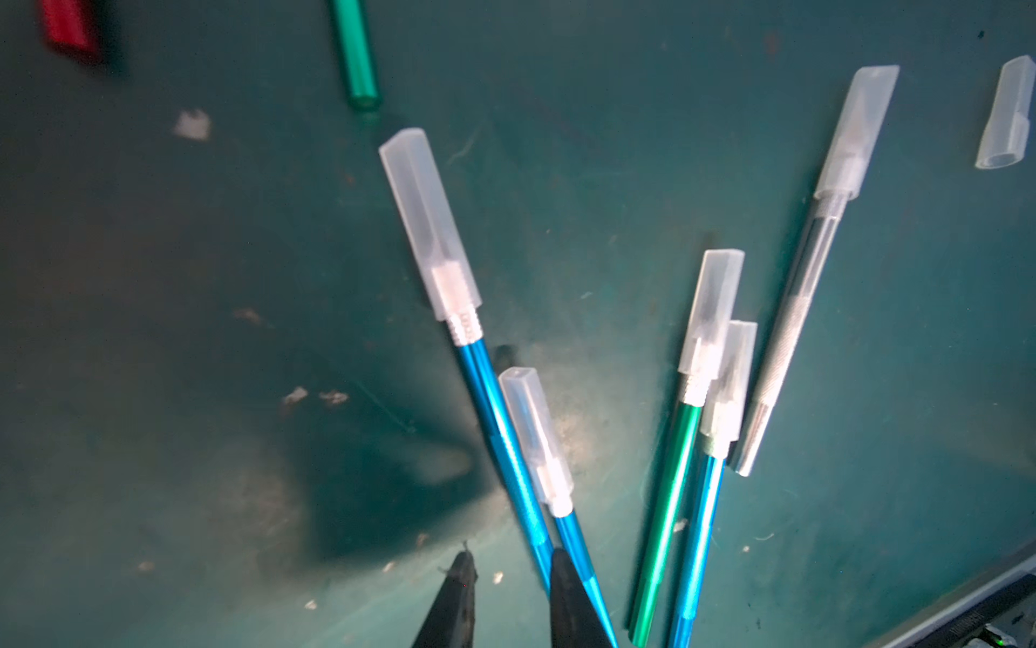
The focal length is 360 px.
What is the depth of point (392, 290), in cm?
9.4
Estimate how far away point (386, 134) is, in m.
0.087
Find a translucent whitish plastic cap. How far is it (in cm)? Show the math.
Pixel: (408, 160)
Edge pixels: (406, 230), (451, 215)
Span in the image = √((451 - 406)² + (230 - 215)²) = 47 px
Actual span ≈ 1.2 cm
Depth = focal length × actual span / span in the image = 360 × 1.2 / 47 = 9.2 cm
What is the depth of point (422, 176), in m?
0.088
